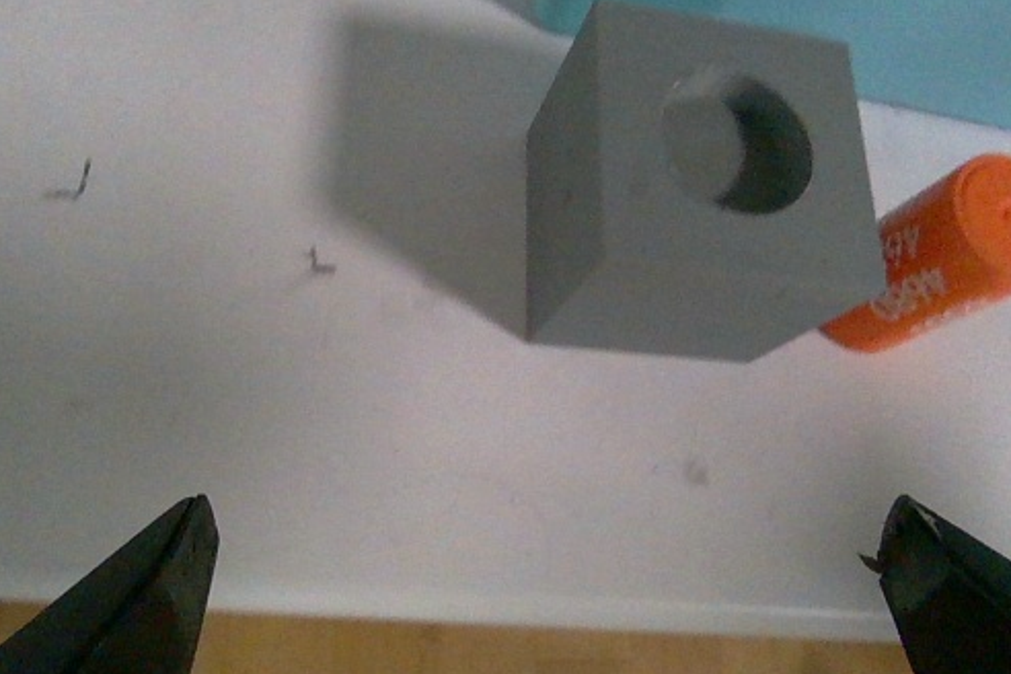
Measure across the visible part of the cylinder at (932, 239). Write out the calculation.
Physical size ≈ 4.2 cm
Edge pixels: (915, 199), (964, 312)
Apparent size = √((964 - 915)² + (312 - 199)²) = 123 px
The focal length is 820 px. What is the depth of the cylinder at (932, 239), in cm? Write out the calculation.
Distance from the camera = focal length · physical size / apparent size = 820 · 4.2 / 123 = 28.0 cm
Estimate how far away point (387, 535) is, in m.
0.267
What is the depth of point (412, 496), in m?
0.272
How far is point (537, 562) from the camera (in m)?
0.273
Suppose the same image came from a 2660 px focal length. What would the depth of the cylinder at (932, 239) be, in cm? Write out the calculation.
Distance from the camera = focal length · physical size / apparent size = 2660 · 4.2 / 123 = 90.8 cm
